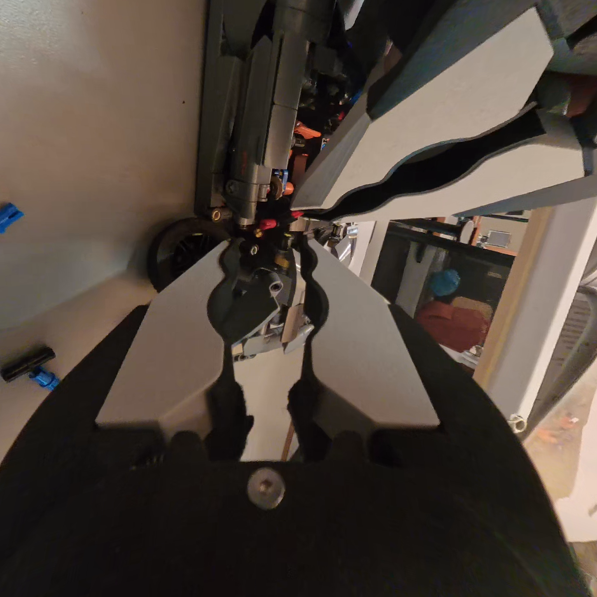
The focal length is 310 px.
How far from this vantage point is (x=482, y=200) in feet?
0.399

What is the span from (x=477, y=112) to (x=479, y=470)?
0.089 m

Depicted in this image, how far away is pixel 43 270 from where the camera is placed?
4.09 inches

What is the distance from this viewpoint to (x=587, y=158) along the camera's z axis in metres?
0.101

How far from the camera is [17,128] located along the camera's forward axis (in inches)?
3.30

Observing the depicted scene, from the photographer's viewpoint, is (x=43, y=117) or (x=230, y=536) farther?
(x=43, y=117)

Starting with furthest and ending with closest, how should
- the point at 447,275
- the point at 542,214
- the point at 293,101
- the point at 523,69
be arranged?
1. the point at 447,275
2. the point at 542,214
3. the point at 293,101
4. the point at 523,69

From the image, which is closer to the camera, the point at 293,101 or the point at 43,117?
the point at 43,117

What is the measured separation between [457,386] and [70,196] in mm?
133

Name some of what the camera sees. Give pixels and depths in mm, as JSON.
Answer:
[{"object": "white post", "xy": [526, 306], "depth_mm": 238}]

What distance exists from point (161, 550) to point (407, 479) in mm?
38

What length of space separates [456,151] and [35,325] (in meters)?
0.167

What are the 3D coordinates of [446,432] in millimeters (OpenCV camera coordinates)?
(28, 25, 67)

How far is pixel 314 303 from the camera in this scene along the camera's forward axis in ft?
0.348

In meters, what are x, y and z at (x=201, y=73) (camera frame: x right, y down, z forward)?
(-0.045, -0.104, 0.130)

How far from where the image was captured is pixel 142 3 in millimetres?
100

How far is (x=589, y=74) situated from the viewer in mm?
94

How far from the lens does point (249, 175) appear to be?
0.132 m
